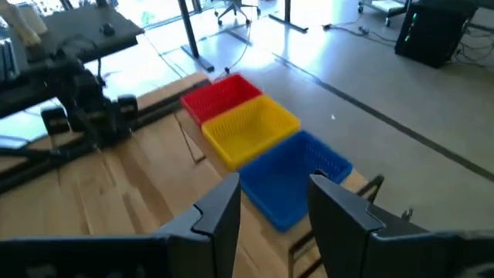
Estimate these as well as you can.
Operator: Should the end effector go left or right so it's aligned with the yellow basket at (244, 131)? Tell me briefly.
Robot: Looks like left.
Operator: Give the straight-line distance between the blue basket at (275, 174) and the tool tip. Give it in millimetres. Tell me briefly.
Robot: Looks like 353 millimeters.
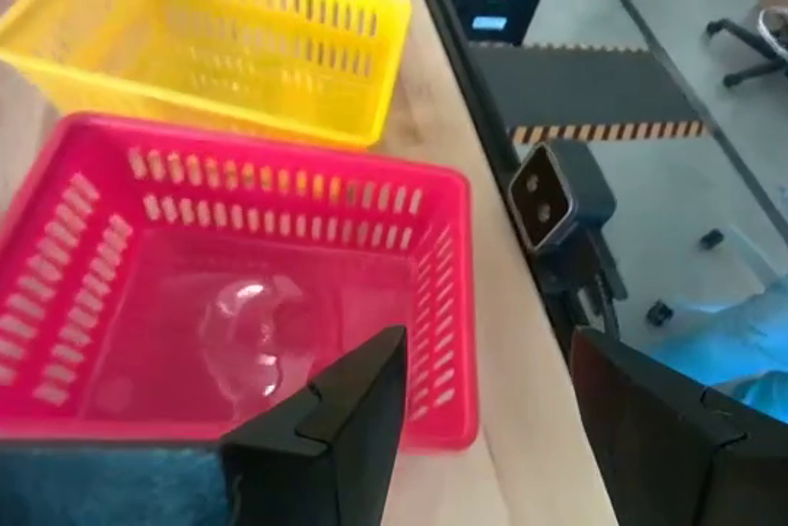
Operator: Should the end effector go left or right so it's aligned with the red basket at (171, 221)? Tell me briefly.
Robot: Looks like left.
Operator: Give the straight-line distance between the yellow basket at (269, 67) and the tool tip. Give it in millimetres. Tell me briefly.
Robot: Looks like 251 millimeters.
